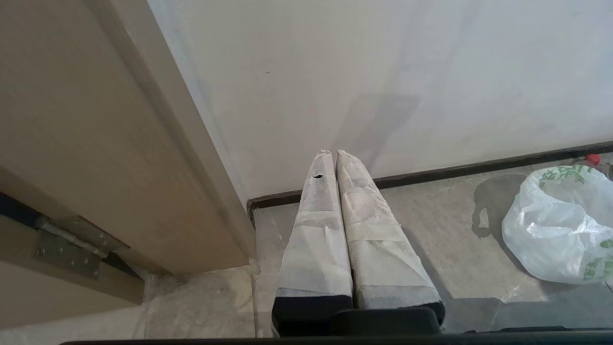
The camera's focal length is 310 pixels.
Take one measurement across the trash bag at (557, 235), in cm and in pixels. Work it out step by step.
Actual size ≈ 25.6 cm
Endpoints: (557, 166), (557, 281)
Size in the image = 281 - 166 = 115 px
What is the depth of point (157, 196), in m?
0.435
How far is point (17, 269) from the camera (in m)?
0.447
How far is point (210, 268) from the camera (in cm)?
72.6
